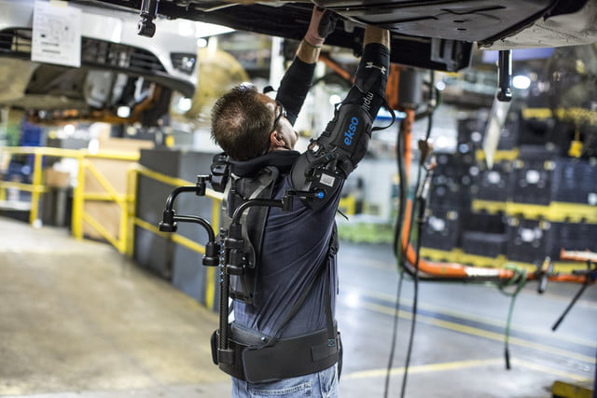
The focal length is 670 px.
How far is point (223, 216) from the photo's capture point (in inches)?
103

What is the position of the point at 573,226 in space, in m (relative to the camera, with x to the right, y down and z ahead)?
(5.16, 0.51, 12.61)

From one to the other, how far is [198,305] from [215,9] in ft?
18.1

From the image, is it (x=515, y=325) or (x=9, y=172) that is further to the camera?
(x=9, y=172)

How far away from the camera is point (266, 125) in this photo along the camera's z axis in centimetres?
233

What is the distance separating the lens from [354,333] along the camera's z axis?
25.3ft

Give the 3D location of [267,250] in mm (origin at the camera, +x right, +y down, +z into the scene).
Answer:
(-110, 180, 2352)

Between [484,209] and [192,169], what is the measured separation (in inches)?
314

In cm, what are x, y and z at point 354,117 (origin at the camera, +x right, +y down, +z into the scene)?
(18, -27, 222)

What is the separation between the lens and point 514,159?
13.4 m

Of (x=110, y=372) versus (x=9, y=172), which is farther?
(x=9, y=172)

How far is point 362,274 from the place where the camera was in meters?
12.6

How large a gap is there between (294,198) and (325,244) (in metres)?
0.23

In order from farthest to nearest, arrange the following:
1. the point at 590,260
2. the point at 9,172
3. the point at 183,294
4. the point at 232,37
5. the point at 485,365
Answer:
1. the point at 232,37
2. the point at 9,172
3. the point at 183,294
4. the point at 485,365
5. the point at 590,260

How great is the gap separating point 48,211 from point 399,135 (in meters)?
10.1

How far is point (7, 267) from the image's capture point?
8312mm

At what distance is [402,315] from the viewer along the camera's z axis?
9070mm

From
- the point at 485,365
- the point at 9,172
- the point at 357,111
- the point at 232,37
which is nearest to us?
the point at 357,111

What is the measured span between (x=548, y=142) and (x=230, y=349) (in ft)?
39.9

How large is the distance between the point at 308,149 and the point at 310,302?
548 mm

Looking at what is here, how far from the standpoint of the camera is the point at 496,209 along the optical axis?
1403cm

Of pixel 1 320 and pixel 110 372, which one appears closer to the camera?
pixel 110 372

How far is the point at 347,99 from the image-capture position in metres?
2.28
